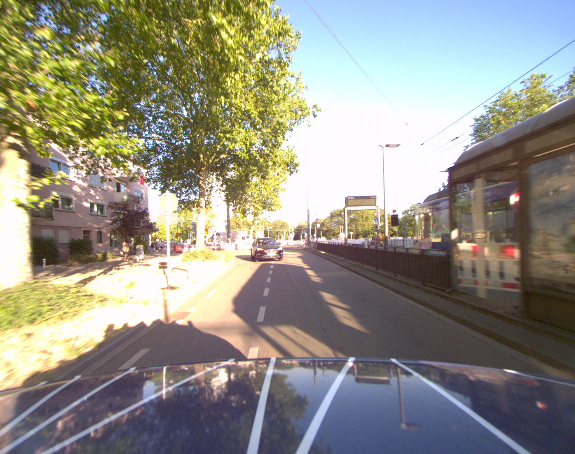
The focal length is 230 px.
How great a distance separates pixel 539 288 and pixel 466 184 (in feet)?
6.90

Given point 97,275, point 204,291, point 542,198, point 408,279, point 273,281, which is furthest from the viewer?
point 97,275

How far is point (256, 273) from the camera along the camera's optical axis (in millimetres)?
10875

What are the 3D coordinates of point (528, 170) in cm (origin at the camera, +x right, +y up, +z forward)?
(329, 75, 348)

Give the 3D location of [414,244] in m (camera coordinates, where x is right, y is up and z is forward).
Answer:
(5.85, -0.85, 11.24)

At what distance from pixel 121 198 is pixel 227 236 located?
75.8ft

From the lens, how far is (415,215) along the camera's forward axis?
11.2 m

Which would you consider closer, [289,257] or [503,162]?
[503,162]

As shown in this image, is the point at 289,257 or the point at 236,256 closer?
the point at 289,257

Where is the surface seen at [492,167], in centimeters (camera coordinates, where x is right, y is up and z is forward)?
(326, 94, 404)

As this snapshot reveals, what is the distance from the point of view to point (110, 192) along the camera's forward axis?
955 inches

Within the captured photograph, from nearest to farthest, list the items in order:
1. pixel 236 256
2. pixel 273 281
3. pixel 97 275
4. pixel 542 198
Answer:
pixel 542 198 < pixel 273 281 < pixel 97 275 < pixel 236 256

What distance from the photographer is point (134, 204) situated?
2613 centimetres

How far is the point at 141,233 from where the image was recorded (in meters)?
29.4

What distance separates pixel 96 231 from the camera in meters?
21.9

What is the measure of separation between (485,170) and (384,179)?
416cm

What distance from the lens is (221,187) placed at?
24832mm

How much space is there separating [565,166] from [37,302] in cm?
794

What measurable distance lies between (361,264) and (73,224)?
23878mm

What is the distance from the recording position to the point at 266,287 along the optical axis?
782 cm

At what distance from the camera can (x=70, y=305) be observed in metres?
4.14

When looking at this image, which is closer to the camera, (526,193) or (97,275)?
(526,193)

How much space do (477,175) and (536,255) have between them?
1.63 metres
